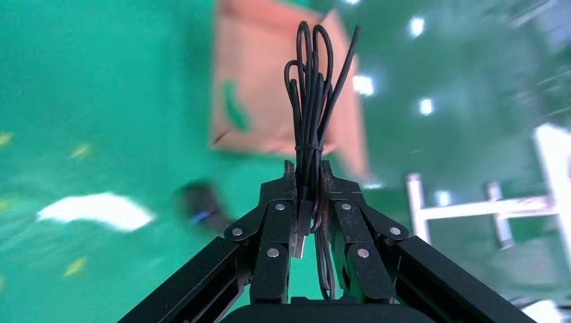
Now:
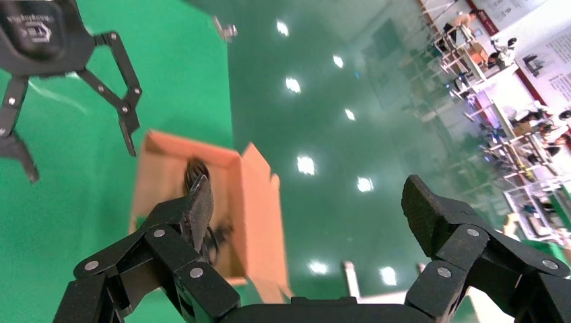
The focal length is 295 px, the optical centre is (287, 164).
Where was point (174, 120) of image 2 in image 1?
out of view
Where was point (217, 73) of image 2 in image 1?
out of view
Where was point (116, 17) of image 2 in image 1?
out of view
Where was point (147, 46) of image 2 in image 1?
out of view
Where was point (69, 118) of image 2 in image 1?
out of view
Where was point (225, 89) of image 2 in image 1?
out of view
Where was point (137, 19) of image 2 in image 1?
out of view
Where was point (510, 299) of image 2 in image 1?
on the gripper
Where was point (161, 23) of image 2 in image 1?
out of view
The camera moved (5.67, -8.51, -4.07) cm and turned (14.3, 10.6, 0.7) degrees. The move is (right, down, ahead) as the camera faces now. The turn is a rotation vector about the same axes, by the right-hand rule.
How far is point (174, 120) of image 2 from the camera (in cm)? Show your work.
Same point in image 1: out of view, so can't triangulate
Depth ≈ 59.0 cm
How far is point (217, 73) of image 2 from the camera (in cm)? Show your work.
Same point in image 1: out of view, so can't triangulate
Depth ≈ 74.0 cm
